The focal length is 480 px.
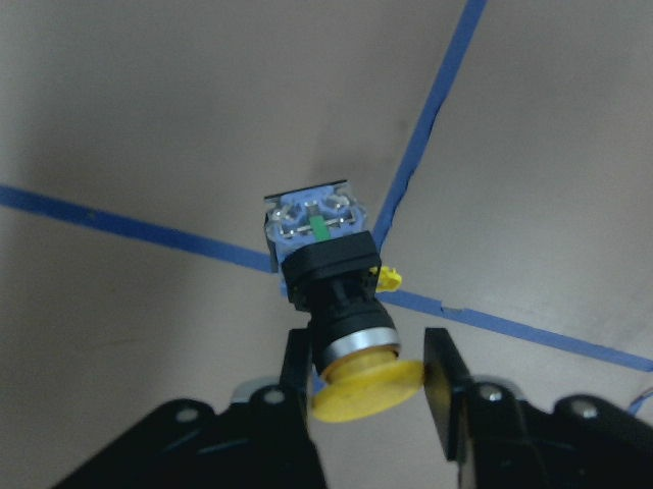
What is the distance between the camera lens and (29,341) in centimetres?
24.1

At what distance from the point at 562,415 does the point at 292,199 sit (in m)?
0.108

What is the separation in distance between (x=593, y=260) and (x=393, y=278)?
0.172 m

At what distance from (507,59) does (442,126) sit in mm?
51

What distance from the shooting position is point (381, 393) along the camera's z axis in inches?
5.70

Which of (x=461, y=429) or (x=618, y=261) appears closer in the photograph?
(x=461, y=429)

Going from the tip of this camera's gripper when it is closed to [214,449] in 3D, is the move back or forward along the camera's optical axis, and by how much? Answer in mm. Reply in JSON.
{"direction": "back", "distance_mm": 57}

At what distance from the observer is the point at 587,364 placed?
29.9 cm

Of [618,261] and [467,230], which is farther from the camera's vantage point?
[618,261]

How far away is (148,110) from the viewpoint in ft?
0.764

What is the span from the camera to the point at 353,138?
0.252 m

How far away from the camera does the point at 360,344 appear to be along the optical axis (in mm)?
142

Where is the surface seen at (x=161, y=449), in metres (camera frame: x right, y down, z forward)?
(-0.034, 0.041, 0.094)

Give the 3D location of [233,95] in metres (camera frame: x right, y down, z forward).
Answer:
(-0.051, -0.074, 0.238)

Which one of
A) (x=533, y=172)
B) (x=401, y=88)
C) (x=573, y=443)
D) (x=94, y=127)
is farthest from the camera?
(x=533, y=172)

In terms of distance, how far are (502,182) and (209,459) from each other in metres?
0.223

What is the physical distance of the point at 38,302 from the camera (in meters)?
0.239

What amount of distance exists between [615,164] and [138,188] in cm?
26.8

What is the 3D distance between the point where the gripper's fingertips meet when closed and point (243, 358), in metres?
0.122

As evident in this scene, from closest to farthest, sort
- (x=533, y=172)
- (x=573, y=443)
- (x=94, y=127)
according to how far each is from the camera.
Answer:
(x=573, y=443) < (x=94, y=127) < (x=533, y=172)

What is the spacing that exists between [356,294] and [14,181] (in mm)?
181

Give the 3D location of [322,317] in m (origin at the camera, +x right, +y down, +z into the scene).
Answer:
(-0.004, 0.024, 0.152)

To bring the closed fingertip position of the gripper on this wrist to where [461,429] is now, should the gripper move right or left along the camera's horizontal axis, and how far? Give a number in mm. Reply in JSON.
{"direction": "right", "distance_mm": 18}

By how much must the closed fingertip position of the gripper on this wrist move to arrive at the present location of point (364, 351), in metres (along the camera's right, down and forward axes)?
(-0.002, -0.006, -0.016)

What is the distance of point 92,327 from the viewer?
245 mm

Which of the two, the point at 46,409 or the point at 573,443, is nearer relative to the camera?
the point at 573,443

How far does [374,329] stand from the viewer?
14.7 cm
